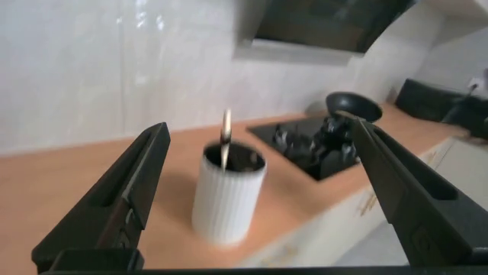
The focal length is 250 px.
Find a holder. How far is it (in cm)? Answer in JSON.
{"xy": [227, 200], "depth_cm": 49.6}
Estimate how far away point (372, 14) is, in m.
1.003
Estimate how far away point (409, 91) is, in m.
1.676
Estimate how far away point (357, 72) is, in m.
1.517
